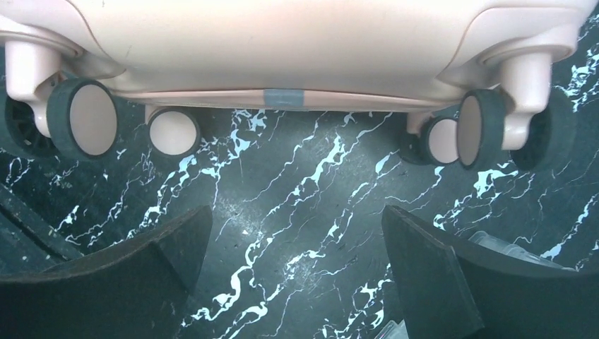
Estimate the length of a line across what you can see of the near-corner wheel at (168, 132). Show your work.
Actual span ~ 5.1 cm
Endpoints: (149, 132), (200, 132)
Apparent span = 200 - 149 = 51 px
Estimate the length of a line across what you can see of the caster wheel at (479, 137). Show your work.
Actual span ~ 4.9 cm
Endpoints: (476, 170), (484, 90)
Apparent span = sqrt((484 - 476)**2 + (170 - 90)**2) = 80 px
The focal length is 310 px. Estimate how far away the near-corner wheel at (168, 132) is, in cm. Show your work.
Distance = focal length * actual span / apparent span = 310 * 5.1 / 51 = 31.0 cm
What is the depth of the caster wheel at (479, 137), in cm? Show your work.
Distance = focal length * actual span / apparent span = 310 * 4.9 / 80 = 19.0 cm
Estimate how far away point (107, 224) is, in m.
0.383
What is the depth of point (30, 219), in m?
0.386
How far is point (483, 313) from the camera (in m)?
0.068
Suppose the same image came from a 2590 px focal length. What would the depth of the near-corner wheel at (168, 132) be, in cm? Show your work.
Distance = focal length * actual span / apparent span = 2590 * 5.1 / 51 = 259.0 cm
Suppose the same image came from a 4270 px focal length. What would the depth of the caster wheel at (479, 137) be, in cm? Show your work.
Distance = focal length * actual span / apparent span = 4270 * 4.9 / 80 = 261.5 cm
